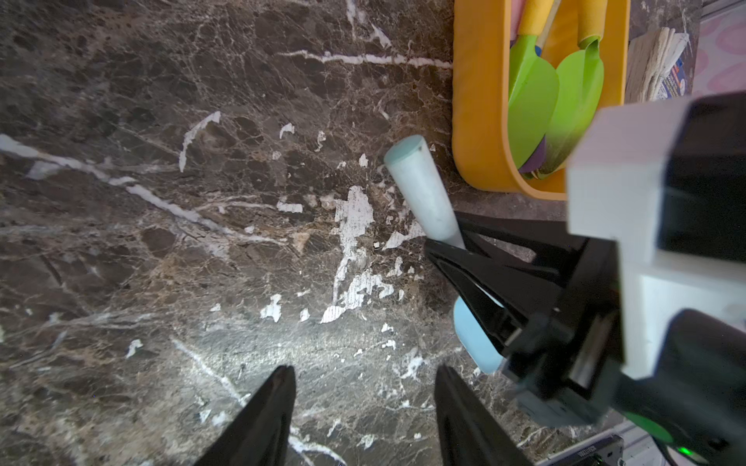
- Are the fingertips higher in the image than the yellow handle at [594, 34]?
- No
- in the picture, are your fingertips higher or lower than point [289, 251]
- Lower
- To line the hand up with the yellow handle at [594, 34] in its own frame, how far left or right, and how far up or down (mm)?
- Right by 197 mm, up by 128 mm
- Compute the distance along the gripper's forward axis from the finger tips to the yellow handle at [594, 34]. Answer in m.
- Approx. 0.21 m
